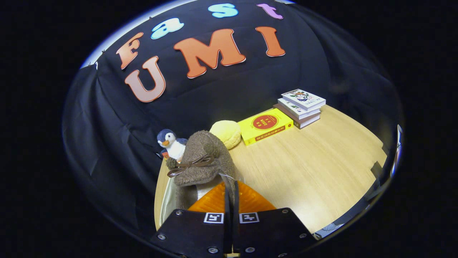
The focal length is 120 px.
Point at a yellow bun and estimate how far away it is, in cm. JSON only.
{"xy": [224, 130], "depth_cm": 51.5}
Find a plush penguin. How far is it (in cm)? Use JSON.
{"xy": [174, 144], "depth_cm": 54.4}
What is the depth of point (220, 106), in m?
0.732
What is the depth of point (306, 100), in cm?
52.8
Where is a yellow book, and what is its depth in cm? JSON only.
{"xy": [269, 123], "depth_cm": 57.5}
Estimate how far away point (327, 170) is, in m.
0.286
